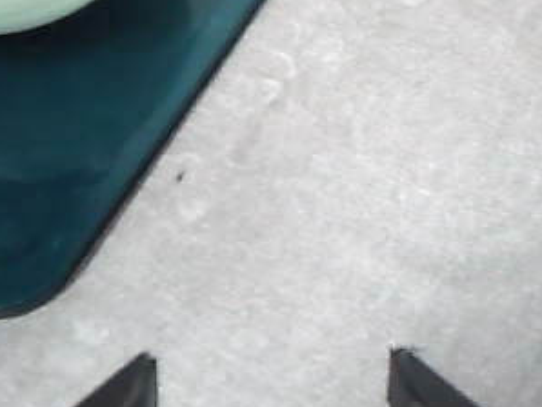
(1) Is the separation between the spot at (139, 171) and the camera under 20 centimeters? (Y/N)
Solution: N
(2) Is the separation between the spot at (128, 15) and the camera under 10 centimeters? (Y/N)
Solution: N
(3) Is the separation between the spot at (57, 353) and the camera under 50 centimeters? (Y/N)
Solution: Y
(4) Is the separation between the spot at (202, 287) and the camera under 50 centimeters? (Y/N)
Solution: Y
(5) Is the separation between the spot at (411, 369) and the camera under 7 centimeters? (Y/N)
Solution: N
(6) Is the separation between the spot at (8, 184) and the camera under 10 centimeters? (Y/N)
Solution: N
